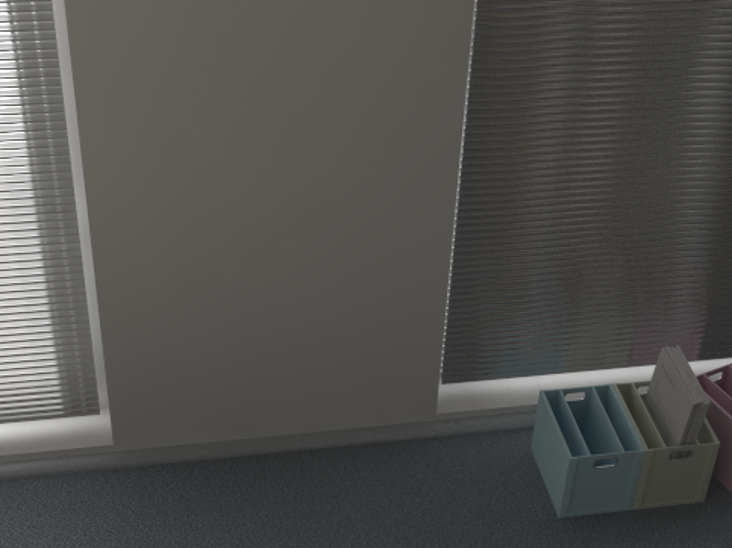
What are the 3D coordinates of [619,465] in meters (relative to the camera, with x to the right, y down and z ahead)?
(0.59, 0.45, 3.09)

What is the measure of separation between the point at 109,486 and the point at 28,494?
0.19m

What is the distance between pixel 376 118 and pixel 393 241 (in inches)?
12.5

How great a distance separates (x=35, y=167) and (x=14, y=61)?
24cm

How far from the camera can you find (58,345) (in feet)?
10.2

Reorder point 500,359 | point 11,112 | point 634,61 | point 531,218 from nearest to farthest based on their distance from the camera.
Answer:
point 11,112
point 634,61
point 531,218
point 500,359

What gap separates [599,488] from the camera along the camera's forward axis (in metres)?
3.13

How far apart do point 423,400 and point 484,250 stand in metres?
0.42

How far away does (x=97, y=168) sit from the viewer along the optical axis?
110 inches

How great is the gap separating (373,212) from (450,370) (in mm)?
586

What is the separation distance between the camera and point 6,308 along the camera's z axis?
304 cm

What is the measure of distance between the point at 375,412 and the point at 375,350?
199mm

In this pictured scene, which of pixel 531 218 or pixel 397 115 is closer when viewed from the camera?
pixel 397 115

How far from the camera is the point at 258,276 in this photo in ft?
9.93

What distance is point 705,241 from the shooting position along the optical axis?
3291mm

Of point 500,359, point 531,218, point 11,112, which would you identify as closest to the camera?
point 11,112

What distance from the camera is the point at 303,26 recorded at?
270 centimetres

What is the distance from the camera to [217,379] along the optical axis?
318 centimetres

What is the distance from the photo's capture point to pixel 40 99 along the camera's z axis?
2760 millimetres

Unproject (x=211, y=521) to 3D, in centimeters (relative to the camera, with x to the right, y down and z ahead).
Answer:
(-36, 58, 311)

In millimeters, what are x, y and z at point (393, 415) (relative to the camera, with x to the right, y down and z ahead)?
(68, 355, 3346)

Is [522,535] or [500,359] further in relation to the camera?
[500,359]

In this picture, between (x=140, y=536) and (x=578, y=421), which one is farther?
(x=578, y=421)
